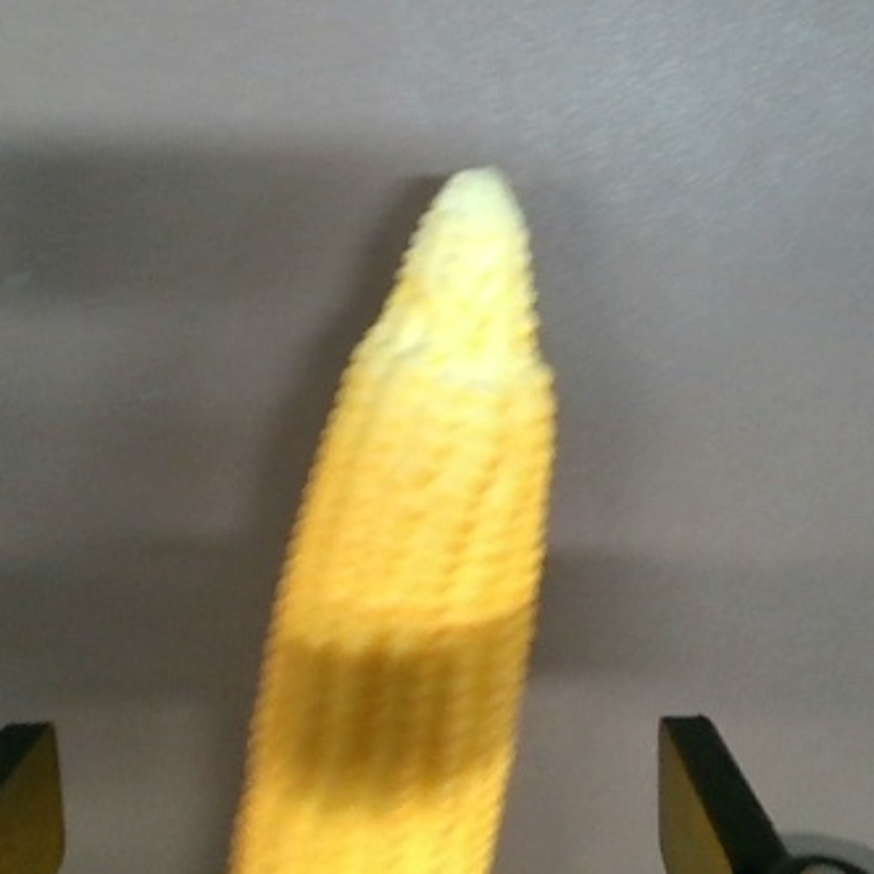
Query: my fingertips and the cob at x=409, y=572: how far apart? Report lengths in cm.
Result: 2.8 cm from the fingertips.
